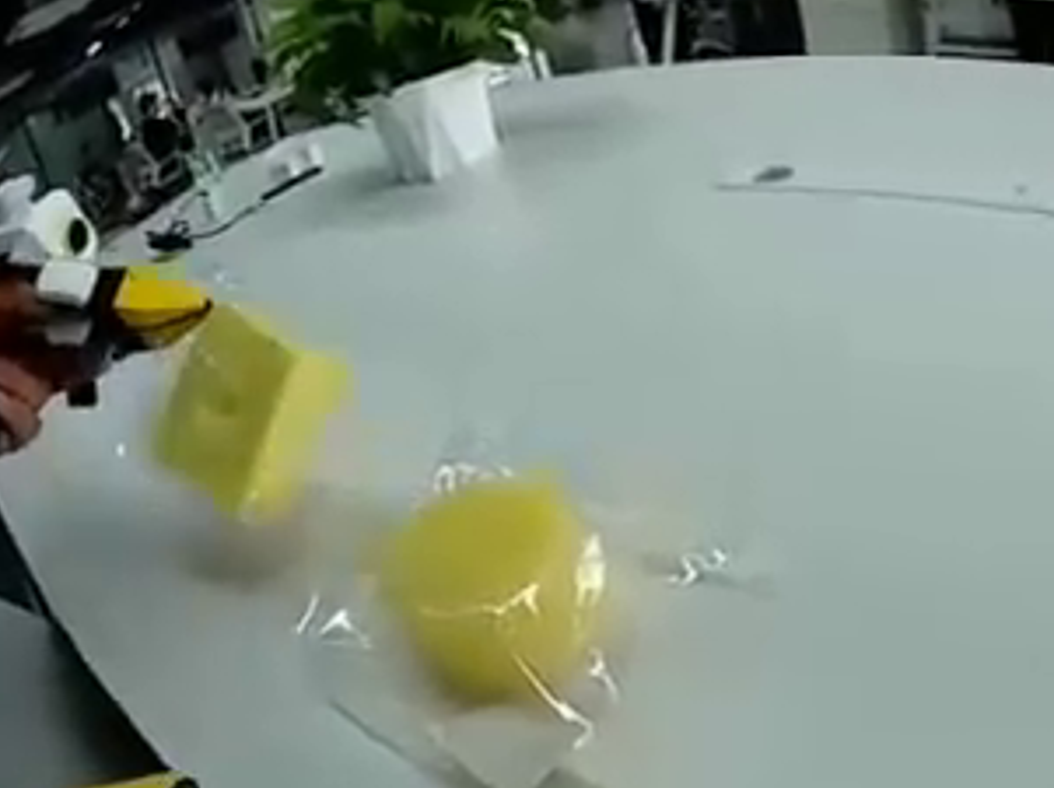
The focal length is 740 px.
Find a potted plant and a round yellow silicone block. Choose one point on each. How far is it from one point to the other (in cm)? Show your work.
Potted plant: at (397, 29), depth: about 66.1 cm
Round yellow silicone block: at (488, 579), depth: about 24.0 cm
Gap in the image plane: about 54.1 cm
Depth gap = 66.1 - 24.0 = 42.1 cm
Straight-line distance = sqrt(gap in the image plane^2 + depth gap^2) = sqrt(54.1^2 + 42.1^2) = 68.6 cm
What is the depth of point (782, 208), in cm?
53.0
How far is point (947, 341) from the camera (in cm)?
35.7
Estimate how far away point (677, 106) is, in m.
0.864
